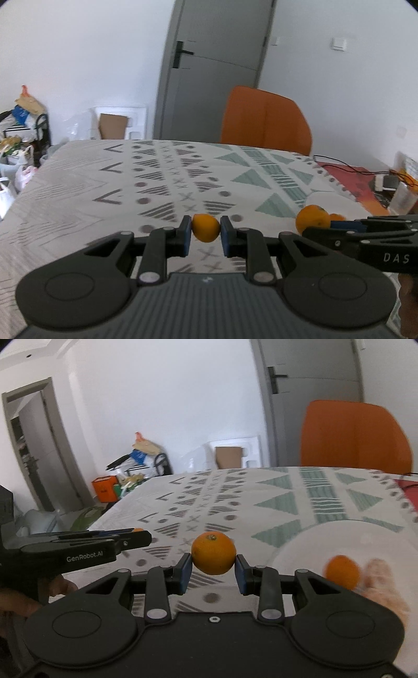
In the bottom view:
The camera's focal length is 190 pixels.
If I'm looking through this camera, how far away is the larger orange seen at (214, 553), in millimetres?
~132 millimetres

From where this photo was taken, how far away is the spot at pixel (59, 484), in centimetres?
~228.6 centimetres

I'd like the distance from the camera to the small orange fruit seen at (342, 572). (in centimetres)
~15.6 centimetres

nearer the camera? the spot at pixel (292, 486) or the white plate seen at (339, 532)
the white plate seen at (339, 532)

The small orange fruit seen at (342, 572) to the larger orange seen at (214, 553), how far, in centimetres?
~13.2 centimetres

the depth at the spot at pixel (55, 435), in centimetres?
~187.3 centimetres

